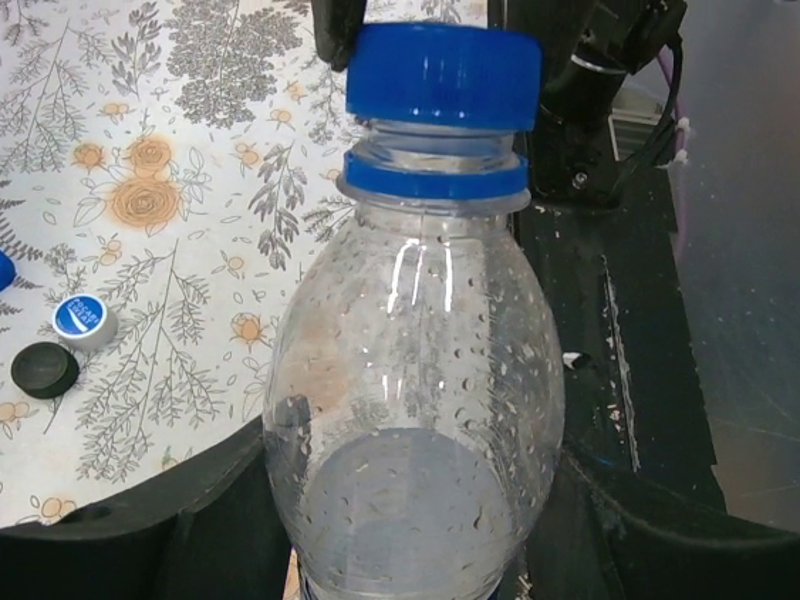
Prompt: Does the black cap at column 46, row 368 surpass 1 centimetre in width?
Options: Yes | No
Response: Yes

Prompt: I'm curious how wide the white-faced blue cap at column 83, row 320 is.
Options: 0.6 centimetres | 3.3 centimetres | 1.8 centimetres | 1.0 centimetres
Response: 3.3 centimetres

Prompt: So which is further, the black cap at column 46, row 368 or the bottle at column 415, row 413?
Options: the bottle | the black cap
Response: the black cap

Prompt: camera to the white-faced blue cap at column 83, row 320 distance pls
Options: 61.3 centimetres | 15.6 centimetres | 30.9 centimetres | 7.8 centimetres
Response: 30.9 centimetres

